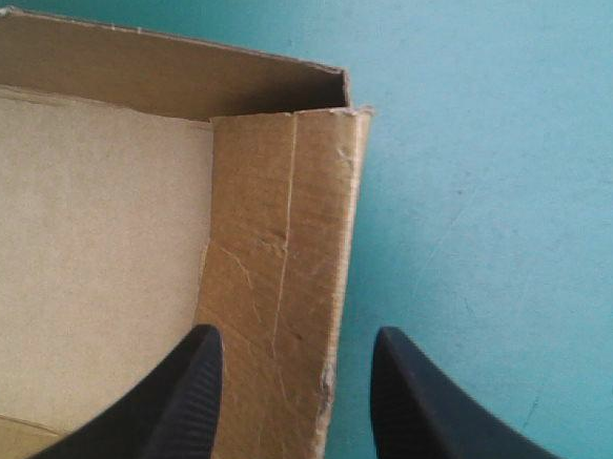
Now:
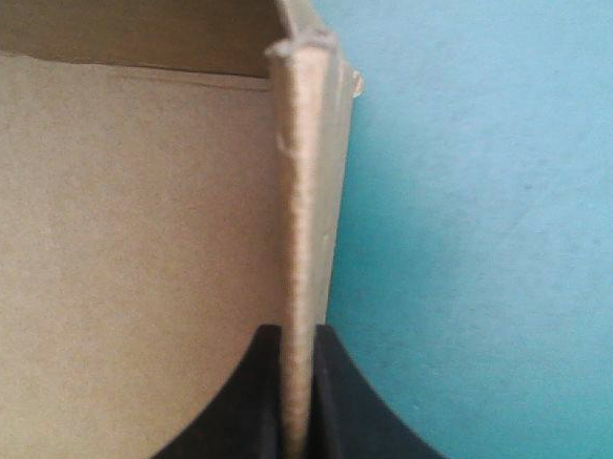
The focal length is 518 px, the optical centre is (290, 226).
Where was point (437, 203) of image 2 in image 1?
[396, 206]
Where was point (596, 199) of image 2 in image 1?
[511, 198]
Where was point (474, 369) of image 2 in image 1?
[434, 335]
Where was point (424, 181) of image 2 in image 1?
[385, 190]
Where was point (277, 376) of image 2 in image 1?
on the gripper
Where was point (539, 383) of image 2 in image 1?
[485, 344]
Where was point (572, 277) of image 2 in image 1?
[500, 259]
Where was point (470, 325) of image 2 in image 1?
[428, 299]
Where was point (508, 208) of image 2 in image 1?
[448, 208]
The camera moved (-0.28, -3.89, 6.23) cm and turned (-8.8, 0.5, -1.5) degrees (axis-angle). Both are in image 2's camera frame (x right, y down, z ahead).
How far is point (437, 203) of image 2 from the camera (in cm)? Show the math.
Same point in image 1: (396, 206)
Lens distortion: small
Without the rotation = (396, 206) rotated by (8.8, -0.5, 1.5) degrees = (395, 128)
Parallax in y = 128 − 203 = -75 px
Pixels from centre = 128 − 226 = -98 px
Depth = (focal length × move down − pixels from centre × move ahead) / parallax = (518 × (-3.89) − (-98) × 6.23) / (-75) = (-2015.02 − (-610.54)) / (-75) = -1404.48 / (-75) = 18.7 cm
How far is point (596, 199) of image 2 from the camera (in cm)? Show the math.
Same point in image 1: (511, 198)
Lens distortion: small
Without the rotation = (511, 198) rotated by (8.8, -0.5, 1.5) degrees = (512, 123)
Parallax in x = 512 − 596 = -84 px
Pixels from centre = 512 − 290 = 222 px
Depth = (focal length × move right − pixels from centre × move ahead) / parallax = (518 × (-0.28) − 222 × 6.23) / (-84) = (-145.04 − 1383.06) / (-84) = -1528.1 / (-84) = 18.2 cm
